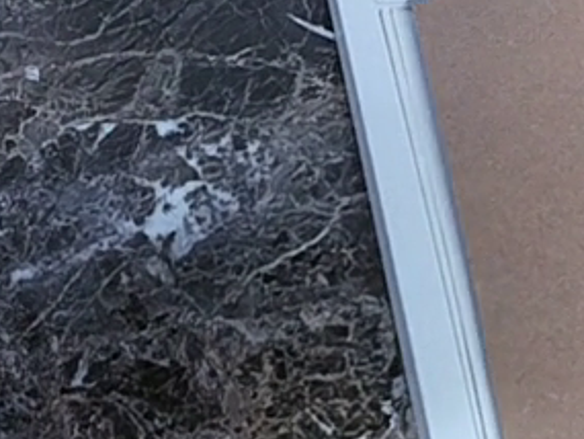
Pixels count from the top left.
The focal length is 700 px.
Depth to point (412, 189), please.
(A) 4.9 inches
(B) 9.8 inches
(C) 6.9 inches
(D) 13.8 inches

(B)

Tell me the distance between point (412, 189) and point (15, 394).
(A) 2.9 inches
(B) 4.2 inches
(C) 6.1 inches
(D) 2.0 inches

(C)

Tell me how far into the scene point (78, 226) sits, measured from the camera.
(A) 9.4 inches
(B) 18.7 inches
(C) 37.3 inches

(A)

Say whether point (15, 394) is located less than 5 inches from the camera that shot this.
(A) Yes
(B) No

(B)

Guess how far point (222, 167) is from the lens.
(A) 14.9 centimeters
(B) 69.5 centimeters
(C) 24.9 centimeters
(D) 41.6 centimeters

(C)

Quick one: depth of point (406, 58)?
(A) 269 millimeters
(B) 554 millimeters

(A)

